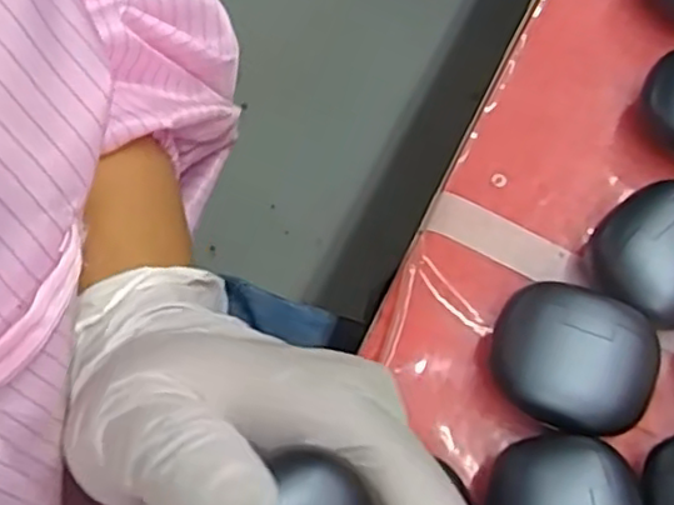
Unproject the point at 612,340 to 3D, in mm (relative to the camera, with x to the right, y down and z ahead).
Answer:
(94, 30, 265)

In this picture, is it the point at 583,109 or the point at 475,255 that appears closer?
the point at 475,255

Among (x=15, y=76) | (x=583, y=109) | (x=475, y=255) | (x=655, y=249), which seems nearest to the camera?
(x=15, y=76)

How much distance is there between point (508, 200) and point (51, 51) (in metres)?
0.211

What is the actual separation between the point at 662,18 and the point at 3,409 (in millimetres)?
324

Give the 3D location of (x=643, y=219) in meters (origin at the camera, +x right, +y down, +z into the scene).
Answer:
(0.114, -0.012, 0.289)

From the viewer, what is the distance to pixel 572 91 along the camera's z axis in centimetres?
35.3

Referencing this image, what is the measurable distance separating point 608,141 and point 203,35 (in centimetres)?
17.7

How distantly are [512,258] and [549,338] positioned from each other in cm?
5.1

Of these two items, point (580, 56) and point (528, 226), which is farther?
point (580, 56)

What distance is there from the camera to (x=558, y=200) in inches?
12.75

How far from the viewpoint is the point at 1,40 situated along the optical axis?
15.4 centimetres

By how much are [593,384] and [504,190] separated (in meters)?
0.096

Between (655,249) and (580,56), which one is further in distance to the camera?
(580,56)

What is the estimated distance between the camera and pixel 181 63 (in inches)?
11.20

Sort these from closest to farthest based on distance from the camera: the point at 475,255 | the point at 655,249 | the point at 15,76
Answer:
1. the point at 15,76
2. the point at 655,249
3. the point at 475,255

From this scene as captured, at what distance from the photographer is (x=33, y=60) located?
158 millimetres

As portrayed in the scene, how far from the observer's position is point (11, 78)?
0.156 meters

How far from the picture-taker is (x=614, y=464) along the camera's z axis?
255 mm

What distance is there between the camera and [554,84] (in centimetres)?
35.6

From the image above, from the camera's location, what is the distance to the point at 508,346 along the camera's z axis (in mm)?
279

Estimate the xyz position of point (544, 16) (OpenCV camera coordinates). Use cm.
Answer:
(9.9, -11.2, 37.0)

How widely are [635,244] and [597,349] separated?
0.048 meters
